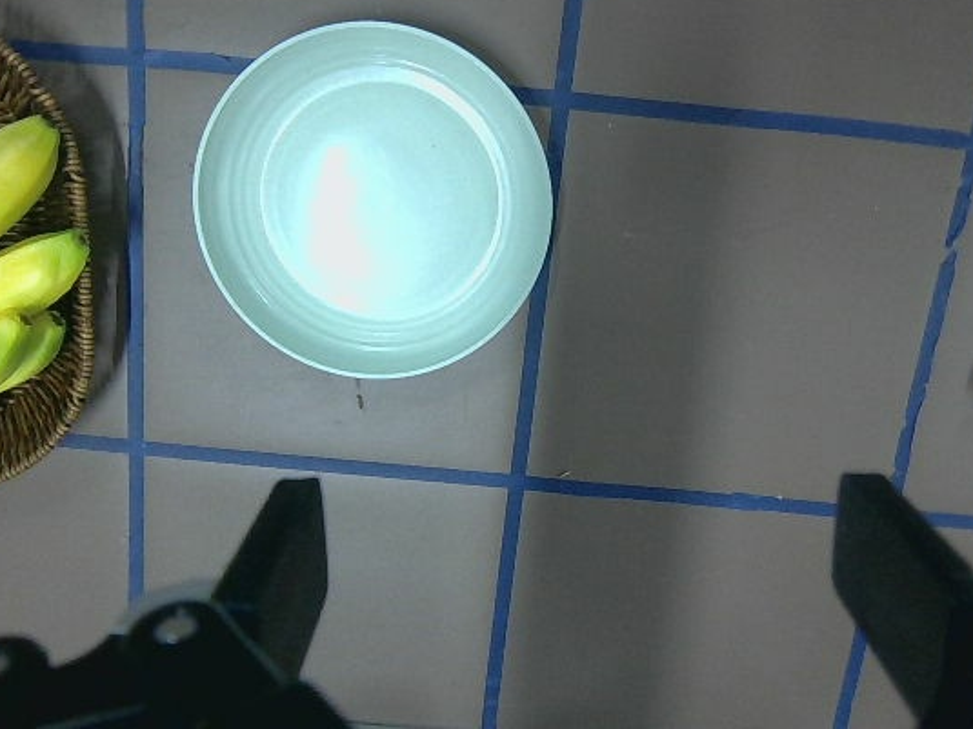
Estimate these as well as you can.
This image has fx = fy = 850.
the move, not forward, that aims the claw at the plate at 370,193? left: 0.10 m, up: 0.03 m
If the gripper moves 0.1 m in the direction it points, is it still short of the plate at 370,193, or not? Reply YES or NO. YES
